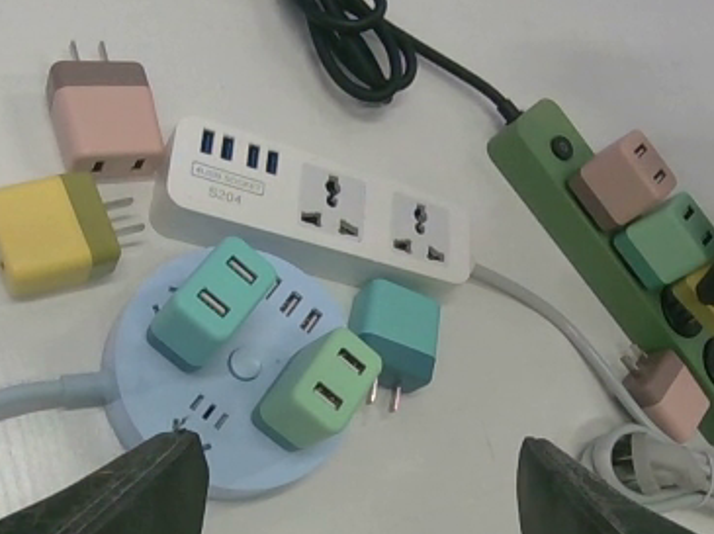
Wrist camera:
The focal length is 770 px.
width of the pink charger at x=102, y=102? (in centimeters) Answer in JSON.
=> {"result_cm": 4.4}
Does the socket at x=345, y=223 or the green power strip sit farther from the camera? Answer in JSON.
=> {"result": "green power strip"}
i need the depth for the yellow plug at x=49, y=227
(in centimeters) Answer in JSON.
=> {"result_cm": 30.3}
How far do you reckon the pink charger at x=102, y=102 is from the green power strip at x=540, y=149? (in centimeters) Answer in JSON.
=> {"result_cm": 24.5}
